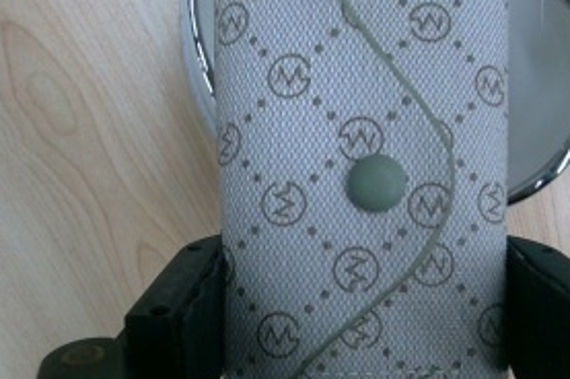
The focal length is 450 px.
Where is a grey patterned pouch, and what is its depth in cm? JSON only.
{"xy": [363, 184], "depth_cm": 7.7}
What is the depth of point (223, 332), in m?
0.084
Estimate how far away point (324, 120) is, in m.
0.077
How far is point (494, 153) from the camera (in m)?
0.081
